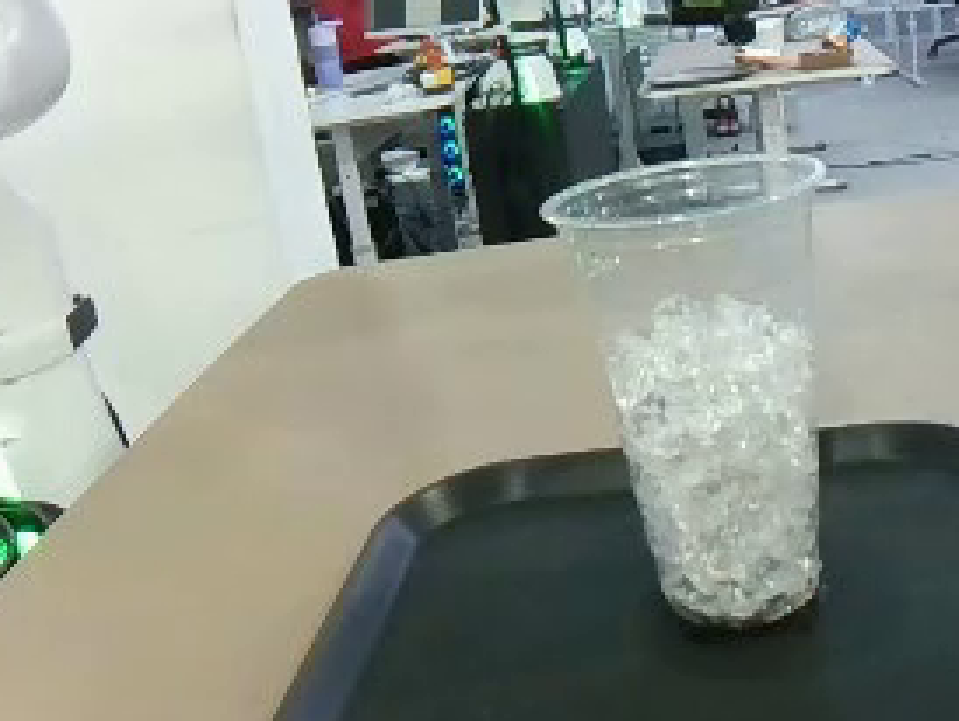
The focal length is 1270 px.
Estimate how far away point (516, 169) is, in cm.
301.7
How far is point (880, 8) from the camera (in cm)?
544.3
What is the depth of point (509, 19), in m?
3.262
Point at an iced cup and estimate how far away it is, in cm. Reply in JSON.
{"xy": [701, 393], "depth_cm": 38.0}
